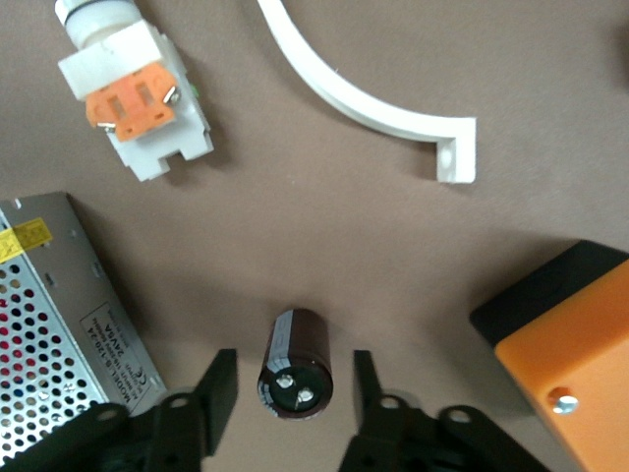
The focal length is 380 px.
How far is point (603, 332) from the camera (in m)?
0.14
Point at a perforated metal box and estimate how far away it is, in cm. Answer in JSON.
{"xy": [59, 334], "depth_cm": 14.9}
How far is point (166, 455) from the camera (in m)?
0.09
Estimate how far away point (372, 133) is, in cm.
17.0
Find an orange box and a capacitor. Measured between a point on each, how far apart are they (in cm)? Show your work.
Orange box: at (565, 345), depth ≈ 14.0 cm
Capacitor: at (295, 364), depth ≈ 14.3 cm
Offset across the image ≈ 10.1 cm
Depth offset = 14.3 - 14.0 = 0.3 cm
Distance = sqrt(offset across the image^2 + depth offset^2) = sqrt(10.1^2 + 0.3^2) = 10.1 cm
